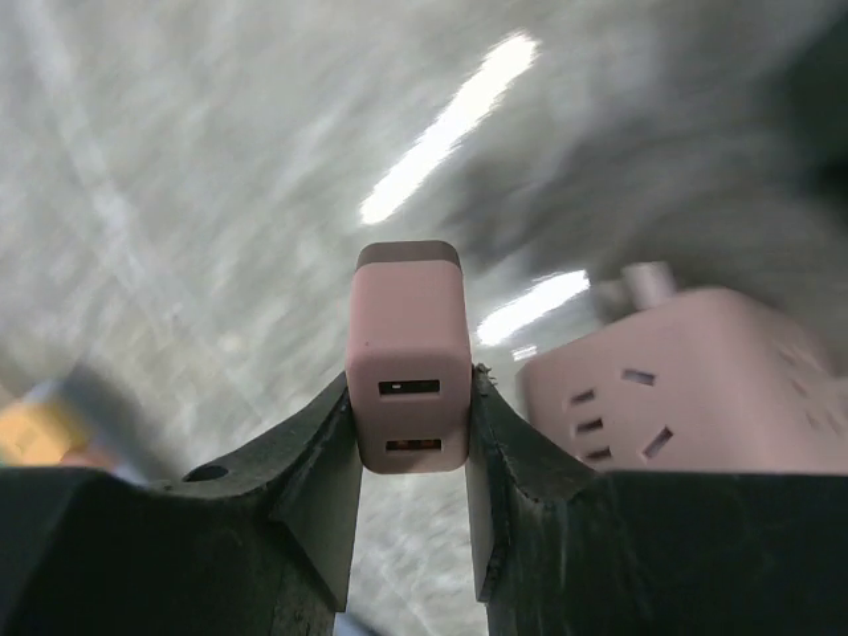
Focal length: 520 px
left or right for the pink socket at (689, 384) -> right
